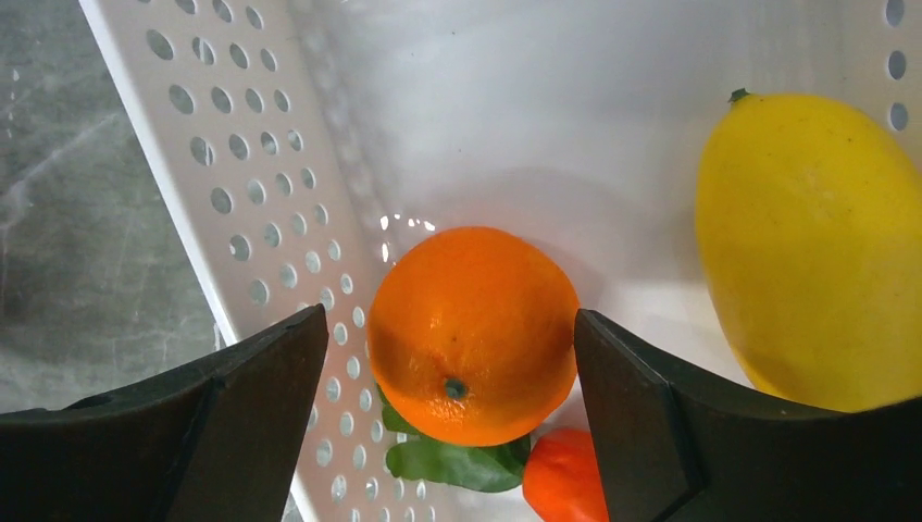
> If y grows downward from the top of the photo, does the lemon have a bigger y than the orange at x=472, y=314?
no
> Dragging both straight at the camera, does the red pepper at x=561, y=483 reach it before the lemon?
no
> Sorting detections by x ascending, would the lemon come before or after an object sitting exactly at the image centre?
after
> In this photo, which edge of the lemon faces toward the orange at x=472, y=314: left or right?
left
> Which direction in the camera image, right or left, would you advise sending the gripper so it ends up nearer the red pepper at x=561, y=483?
right
